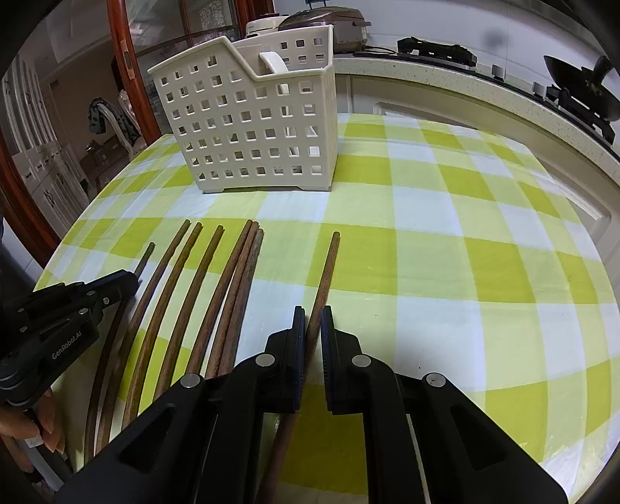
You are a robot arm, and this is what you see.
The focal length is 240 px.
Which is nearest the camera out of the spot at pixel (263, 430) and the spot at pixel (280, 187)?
spot at pixel (263, 430)
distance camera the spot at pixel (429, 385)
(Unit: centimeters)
6
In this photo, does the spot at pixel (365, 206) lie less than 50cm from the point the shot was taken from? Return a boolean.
true
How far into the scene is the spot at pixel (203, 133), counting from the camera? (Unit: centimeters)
17
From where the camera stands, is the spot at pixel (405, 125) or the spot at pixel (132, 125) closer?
spot at pixel (405, 125)
